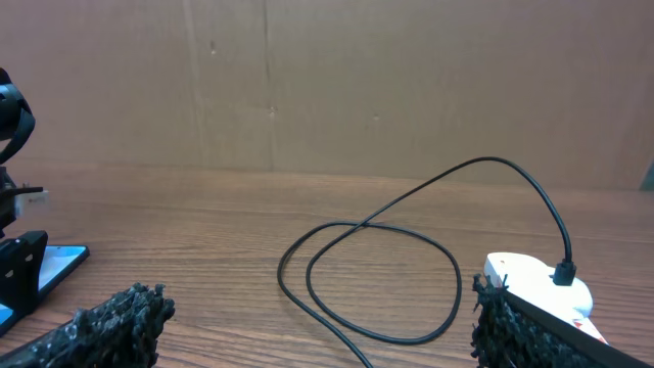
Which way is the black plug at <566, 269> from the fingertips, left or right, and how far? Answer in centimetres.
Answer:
20.2 right
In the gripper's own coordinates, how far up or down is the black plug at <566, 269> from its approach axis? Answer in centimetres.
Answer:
10.9 down
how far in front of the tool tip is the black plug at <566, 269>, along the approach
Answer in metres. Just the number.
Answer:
0.150
